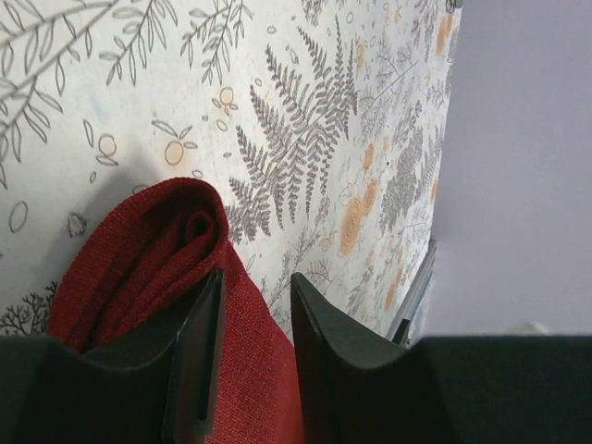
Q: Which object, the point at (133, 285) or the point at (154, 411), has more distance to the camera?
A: the point at (133, 285)
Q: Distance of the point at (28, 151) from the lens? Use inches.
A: 3.4 inches
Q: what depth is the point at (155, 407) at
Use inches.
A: 2.4 inches
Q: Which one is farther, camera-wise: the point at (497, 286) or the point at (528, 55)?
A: the point at (497, 286)
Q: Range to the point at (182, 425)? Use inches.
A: 3.2 inches
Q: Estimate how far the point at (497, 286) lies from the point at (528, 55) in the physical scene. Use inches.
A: 15.8 inches
